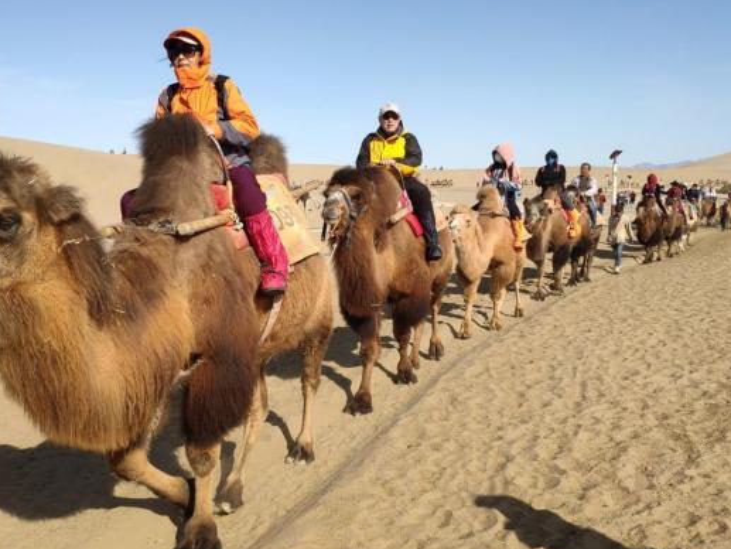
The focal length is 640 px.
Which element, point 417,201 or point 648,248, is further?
point 648,248

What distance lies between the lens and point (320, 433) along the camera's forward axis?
21.6 feet

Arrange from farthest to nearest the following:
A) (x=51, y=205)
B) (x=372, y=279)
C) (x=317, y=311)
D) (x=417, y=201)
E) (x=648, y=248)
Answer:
1. (x=648, y=248)
2. (x=417, y=201)
3. (x=372, y=279)
4. (x=317, y=311)
5. (x=51, y=205)

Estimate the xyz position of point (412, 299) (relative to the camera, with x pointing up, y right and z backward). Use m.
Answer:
(-0.30, 0.55, -7.63)

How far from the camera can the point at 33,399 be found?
301 cm

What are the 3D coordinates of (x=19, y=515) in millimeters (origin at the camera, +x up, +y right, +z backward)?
(-1830, -2630, -4702)

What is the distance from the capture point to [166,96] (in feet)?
15.5

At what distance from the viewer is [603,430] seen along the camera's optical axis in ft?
20.1

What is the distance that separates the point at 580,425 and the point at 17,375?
5.11m

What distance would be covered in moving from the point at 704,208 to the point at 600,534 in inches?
1616

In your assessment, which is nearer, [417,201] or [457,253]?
[417,201]

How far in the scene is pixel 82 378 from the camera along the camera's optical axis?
9.96 ft

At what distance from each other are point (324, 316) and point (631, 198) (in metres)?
35.8

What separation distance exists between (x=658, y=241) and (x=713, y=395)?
1614cm

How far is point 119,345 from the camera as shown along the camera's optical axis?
3.19 meters

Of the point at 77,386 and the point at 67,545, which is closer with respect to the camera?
the point at 77,386

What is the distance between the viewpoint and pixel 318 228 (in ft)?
94.8

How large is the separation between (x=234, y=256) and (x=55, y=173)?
51245mm

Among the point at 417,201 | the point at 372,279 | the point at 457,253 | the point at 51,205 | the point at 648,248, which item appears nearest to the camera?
the point at 51,205

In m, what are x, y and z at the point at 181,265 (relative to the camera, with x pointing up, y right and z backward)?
(0.05, -1.09, -3.72)

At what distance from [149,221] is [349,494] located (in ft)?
8.53

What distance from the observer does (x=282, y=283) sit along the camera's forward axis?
14.6 ft

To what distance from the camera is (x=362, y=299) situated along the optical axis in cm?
663
